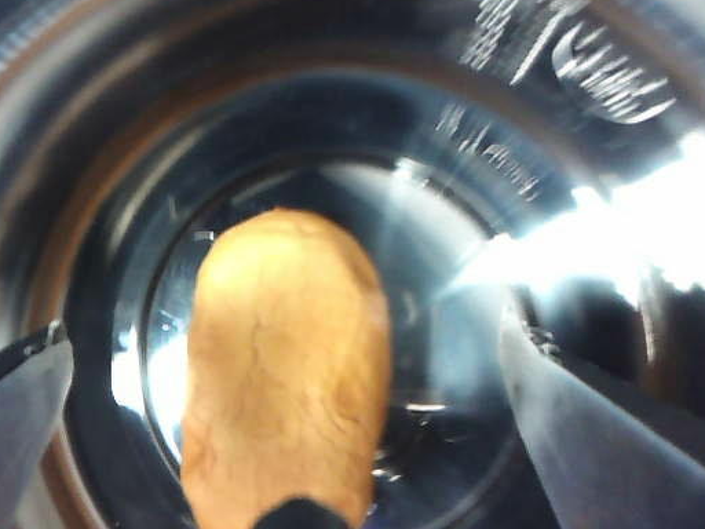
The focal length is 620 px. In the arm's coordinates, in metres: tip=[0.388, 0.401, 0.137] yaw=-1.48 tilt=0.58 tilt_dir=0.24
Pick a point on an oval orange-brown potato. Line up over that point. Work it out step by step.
Oval orange-brown potato: at (282, 367)
Where the gripper would land: (290, 339)
Gap right in the picture ≈ 0.001 m
Gap up in the picture ≈ -0.005 m
Picture right, in the arm's axes = (cos(yaw), sin(yaw)) = (cos(-1.48), sin(-1.48)) = (0.091, -0.996)
Picture up, in the arm's axes = (-sin(yaw), cos(yaw)) = (0.996, 0.091)
Move = gap right · picture right + gap up · picture up = 0.001 · (0.091, -0.996) + (-0.005) · (0.996, 0.091) = (-0.005, -0.001) m
New position = tip + move = (0.388, 0.401) + (-0.005, -0.001) = (0.383, 0.400) m
Distance to move = √((-0.005)² + (-0.001)²) = 0.005 m
Lined up before moving (within 0.02 m)? 0.005 < 0.02, so yes
